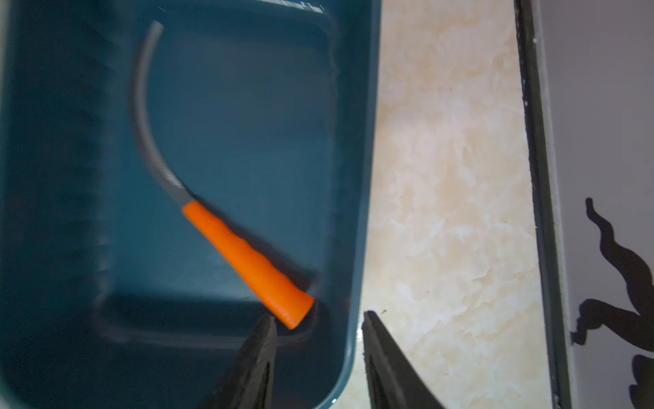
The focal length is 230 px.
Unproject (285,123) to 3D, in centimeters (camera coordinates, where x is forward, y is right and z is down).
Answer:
(22.3, -3.3, -6.9)

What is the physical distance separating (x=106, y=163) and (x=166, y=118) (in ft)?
0.213

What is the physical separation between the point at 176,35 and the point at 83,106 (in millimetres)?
98

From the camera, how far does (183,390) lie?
0.584ft

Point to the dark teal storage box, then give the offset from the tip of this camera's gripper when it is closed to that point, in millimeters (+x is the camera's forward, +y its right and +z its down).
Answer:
(248, 106), offset (124, -69, -133)

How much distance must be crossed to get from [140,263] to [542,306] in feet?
1.405

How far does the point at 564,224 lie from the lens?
309mm

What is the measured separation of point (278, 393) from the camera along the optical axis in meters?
0.177

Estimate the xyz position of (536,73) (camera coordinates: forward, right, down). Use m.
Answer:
(0.285, 0.271, -0.146)

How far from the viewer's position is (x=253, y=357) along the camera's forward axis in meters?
0.073

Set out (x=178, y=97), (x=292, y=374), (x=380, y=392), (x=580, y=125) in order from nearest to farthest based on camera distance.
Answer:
(x=380, y=392) < (x=292, y=374) < (x=178, y=97) < (x=580, y=125)

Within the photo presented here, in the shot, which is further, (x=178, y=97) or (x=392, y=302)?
(x=392, y=302)

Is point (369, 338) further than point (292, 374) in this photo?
No

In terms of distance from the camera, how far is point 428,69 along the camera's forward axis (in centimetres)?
24.1

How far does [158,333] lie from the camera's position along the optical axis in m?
0.212

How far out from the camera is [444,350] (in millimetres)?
252

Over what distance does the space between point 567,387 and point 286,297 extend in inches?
15.71

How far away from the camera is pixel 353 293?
163 mm
